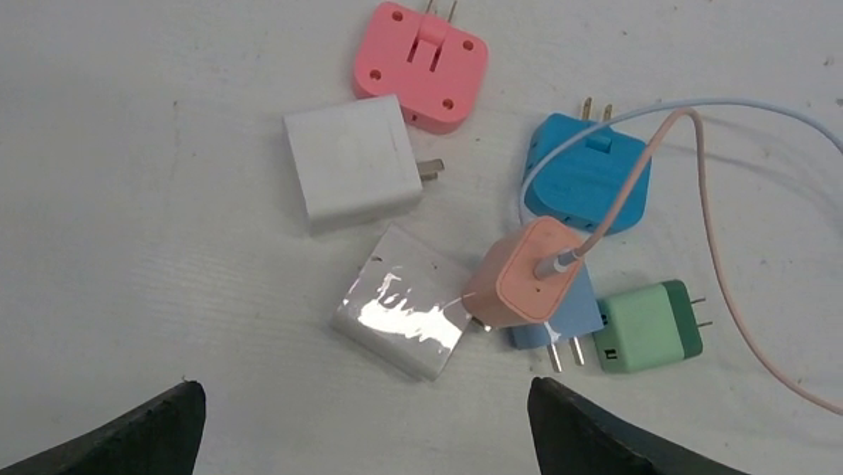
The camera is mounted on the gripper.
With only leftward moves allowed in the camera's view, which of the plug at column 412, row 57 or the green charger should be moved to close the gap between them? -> The green charger
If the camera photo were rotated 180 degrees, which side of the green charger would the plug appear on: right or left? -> Right
